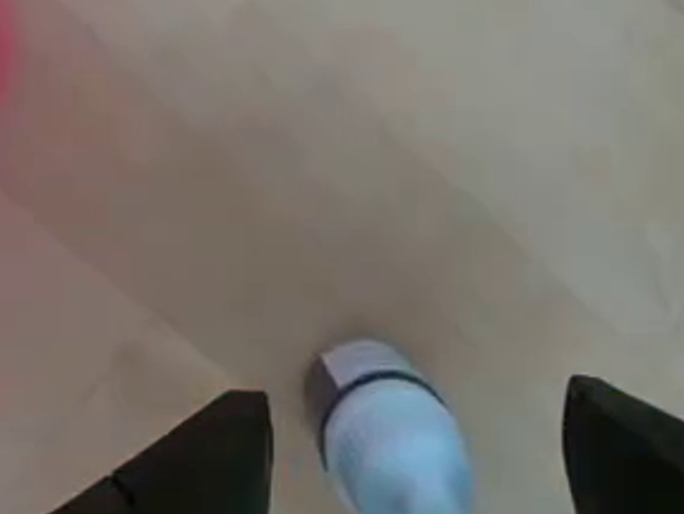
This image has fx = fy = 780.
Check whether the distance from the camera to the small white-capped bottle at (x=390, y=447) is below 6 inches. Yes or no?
yes
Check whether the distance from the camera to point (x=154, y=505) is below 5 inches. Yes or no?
yes
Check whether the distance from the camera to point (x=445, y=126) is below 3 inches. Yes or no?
no
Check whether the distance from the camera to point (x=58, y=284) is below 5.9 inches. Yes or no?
yes
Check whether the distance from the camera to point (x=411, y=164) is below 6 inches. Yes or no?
yes
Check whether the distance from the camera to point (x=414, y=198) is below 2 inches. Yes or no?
no
